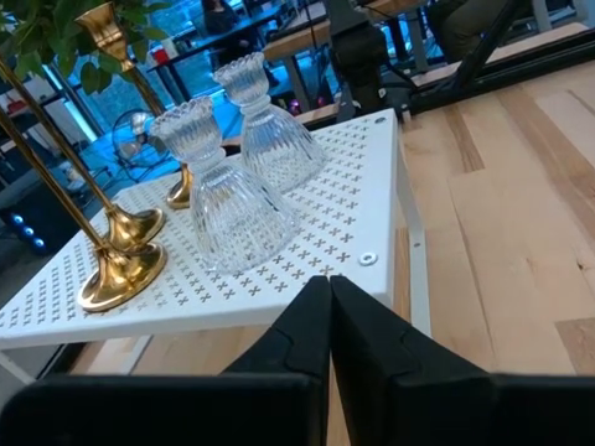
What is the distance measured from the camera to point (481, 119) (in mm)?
594

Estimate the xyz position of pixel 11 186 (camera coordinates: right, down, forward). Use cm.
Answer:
(-250.5, -32.0, 346.5)

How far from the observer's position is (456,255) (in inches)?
15.28

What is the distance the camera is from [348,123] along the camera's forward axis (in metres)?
0.38

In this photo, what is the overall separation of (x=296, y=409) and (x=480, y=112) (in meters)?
0.67

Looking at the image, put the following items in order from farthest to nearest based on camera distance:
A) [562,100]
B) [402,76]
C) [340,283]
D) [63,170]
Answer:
[63,170] > [402,76] > [562,100] > [340,283]

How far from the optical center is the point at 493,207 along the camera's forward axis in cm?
42.5

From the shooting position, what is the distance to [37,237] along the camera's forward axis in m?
3.46

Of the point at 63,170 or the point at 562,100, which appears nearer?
the point at 562,100

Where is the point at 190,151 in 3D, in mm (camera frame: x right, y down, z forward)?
(-62, -41, 230)

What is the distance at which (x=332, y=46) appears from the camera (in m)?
0.64

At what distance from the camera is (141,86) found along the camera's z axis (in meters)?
0.34

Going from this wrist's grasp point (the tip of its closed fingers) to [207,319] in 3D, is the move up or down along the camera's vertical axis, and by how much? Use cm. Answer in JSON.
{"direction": "down", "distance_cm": 3.4}

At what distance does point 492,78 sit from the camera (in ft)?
2.14

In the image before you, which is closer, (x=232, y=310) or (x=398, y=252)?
(x=232, y=310)

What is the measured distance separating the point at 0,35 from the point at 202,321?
393mm

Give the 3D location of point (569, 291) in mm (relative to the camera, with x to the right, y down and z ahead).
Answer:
(211, 53, 309)

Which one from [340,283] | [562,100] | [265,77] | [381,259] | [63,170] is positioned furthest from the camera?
[63,170]

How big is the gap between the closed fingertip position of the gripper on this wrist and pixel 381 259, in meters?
0.10

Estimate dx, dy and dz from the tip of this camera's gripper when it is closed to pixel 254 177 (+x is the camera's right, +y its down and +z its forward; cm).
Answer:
(-3.6, -4.8, 14.3)

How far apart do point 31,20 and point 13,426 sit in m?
0.47

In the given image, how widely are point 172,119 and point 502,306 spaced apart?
0.933ft

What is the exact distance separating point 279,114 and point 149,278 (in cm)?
15.5

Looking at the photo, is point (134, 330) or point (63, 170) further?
point (63, 170)

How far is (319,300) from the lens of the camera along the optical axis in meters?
0.09

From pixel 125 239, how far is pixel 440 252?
0.967 ft

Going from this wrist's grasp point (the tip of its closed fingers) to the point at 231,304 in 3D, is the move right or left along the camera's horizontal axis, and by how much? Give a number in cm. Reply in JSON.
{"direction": "left", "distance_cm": 4.6}
